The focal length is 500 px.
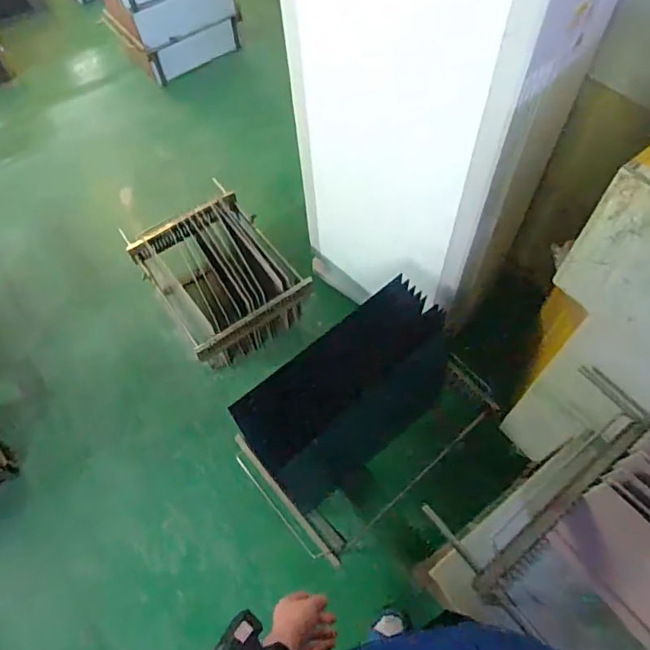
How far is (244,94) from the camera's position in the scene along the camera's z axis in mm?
2518

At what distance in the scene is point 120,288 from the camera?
178.5cm

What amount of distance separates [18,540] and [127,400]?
1.569 ft

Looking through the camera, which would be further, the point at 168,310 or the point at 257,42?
the point at 257,42

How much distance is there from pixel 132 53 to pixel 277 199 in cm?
99.0

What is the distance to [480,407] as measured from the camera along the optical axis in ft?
4.529

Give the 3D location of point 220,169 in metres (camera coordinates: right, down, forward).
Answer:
(-0.495, -0.734, 2.382)

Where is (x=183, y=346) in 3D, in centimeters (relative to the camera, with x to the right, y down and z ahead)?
(-48.0, 7.3, 170.9)

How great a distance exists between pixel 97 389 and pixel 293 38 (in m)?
1.222

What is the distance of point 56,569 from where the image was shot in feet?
4.381

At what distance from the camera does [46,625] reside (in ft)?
4.164

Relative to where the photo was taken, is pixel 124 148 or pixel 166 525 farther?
pixel 124 148

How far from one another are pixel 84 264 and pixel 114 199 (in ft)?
1.456

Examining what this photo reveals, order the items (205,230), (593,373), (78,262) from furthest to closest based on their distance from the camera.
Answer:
(78,262), (205,230), (593,373)

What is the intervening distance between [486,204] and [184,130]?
190.0 centimetres

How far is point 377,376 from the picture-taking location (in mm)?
1443

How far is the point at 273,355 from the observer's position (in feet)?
5.557

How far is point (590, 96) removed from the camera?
1.237 meters

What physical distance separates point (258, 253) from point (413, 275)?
0.483 metres

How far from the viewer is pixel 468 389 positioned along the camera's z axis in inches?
54.34

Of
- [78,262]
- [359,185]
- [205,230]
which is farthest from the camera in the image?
[78,262]

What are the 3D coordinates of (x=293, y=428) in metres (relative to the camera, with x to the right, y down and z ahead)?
(-0.088, 0.291, 1.424)

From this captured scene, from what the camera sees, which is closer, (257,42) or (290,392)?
(290,392)
